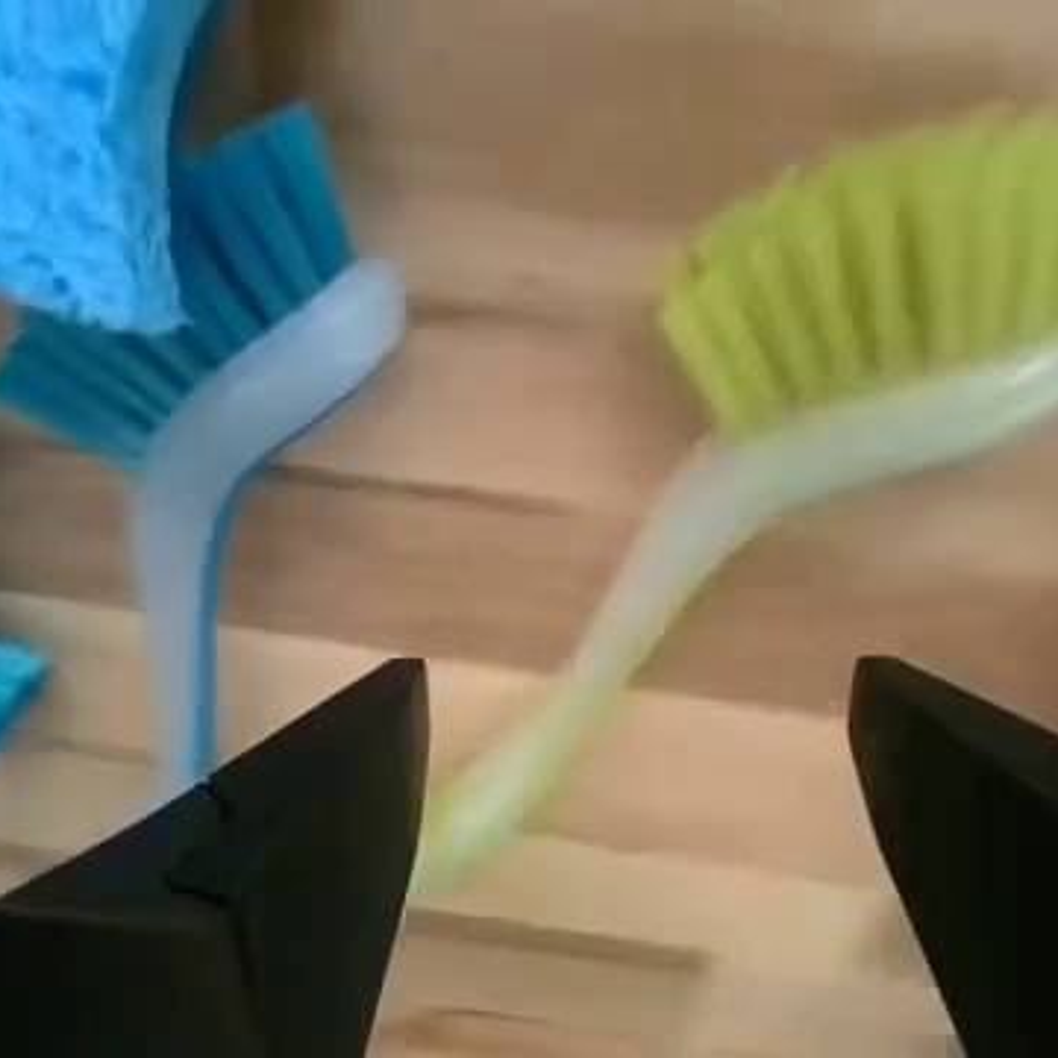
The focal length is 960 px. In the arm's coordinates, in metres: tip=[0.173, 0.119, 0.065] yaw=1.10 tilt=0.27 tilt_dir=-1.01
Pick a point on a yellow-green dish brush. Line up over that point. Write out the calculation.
Yellow-green dish brush: pixel (841, 412)
Going straight down, the gripper lands at: (687, 389)
Error right in the image ≈ 0.025 m
Error up in the image ≈ 0.008 m (measured in the arm's xy plane; from this camera angle, the point appears below the landing spot)
Image right, in the arm's axes = (cos(yaw), sin(yaw)) = (cos(1.10), sin(1.10)) = (0.454, 0.891)
Image up, in the arm's axes = (-sin(yaw), cos(yaw)) = (-0.891, 0.454)
Move = error right × image right + error up × image up = 0.025 × (0.454, 0.891) + 0.008 × (-0.891, 0.454) = (0.004, 0.026) m
Goal = tip + move = (0.173, 0.119) + (0.004, 0.026) = (0.177, 0.145) m
Distance to move = √(0.004² + 0.026²) = 0.026 m
Lined up to begin with (within 0.02 m)? 0.026 ≥ 0.02, so no
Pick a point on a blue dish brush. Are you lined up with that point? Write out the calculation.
Blue dish brush: pixel (210, 445)
Going straight down, the gripper lands at: (687, 389)
Error right in the image ≈ -0.077 m
Error up in the image ≈ 0.000 m
Image right, in the arm's axes = (cos(yaw), sin(yaw)) = (cos(1.10), sin(1.10)) = (0.454, 0.891)
Image up, in the arm's axes = (-sin(yaw), cos(yaw)) = (-0.891, 0.454)
Move = error right × image right + error up × image up = -0.077 × (0.454, 0.891) + 0.000 × (-0.891, 0.454) = (-0.035, -0.069) m
Goal = tip + move = (0.173, 0.119) + (-0.035, -0.069) = (0.138, 0.050) m
Distance to move = √((-0.035)² + (-0.069)²) = 0.077 m
Lined up (within 0.02 m)? 0.077 ≥ 0.02, so no
